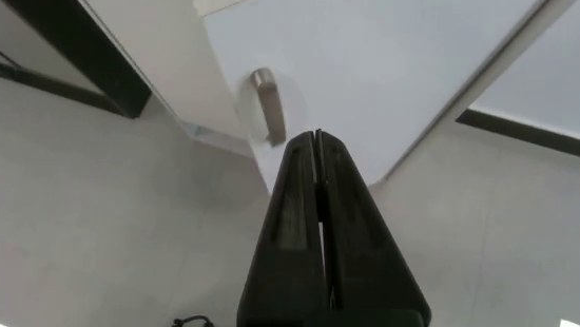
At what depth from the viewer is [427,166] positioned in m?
1.00

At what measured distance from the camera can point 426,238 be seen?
0.95 m

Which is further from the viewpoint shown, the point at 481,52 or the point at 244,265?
the point at 244,265

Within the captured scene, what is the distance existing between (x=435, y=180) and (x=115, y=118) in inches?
39.31

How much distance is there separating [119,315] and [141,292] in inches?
3.43

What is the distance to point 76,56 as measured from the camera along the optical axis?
79.9cm

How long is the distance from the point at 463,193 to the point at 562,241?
28.1 centimetres

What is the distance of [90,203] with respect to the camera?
1.04 metres

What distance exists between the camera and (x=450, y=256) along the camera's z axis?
938 mm

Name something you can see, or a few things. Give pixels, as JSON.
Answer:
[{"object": "door handle", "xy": [272, 110]}]

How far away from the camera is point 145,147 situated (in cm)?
107.6

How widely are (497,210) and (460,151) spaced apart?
0.627 ft

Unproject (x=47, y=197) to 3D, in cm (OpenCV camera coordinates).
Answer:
(-74.9, 10.6, 106.2)

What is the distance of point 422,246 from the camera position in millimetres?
945

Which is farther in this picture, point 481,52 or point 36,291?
point 36,291

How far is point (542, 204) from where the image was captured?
95.5 centimetres

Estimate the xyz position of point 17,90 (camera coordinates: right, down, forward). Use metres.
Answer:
(-0.919, -0.247, 1.154)

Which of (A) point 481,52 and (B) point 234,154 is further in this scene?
(B) point 234,154
